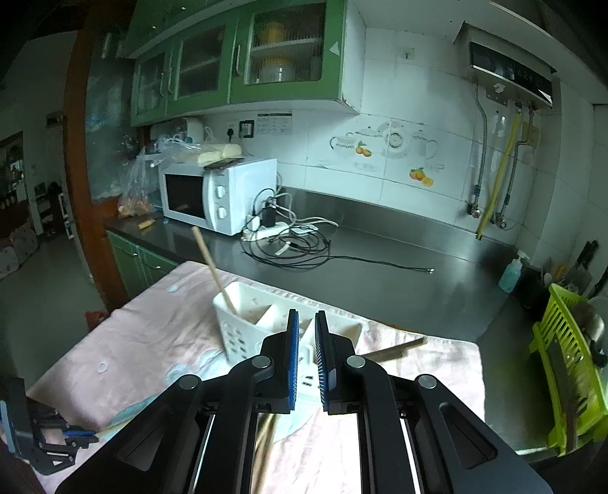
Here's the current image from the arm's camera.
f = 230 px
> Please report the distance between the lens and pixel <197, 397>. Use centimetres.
Approximately 6.0 centimetres.
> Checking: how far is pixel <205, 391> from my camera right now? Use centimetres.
That's 6.6 centimetres.
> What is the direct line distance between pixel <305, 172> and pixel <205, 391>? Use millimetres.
It comes to 985 millimetres.
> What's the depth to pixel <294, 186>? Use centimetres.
Pixel <294, 186> sits about 100.7 centimetres away.
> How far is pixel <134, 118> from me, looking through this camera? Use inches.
Approximately 31.7 inches.
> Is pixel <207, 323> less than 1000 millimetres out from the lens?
yes
